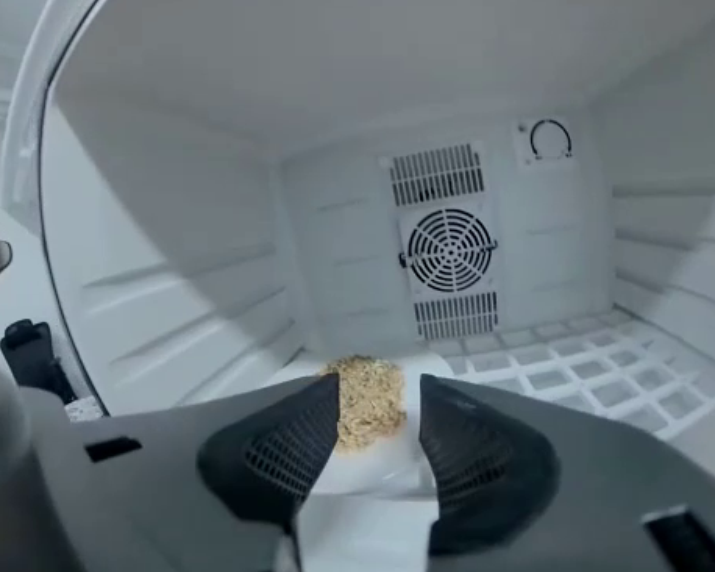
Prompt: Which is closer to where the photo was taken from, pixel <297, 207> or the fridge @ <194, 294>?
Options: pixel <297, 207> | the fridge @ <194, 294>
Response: the fridge @ <194, 294>

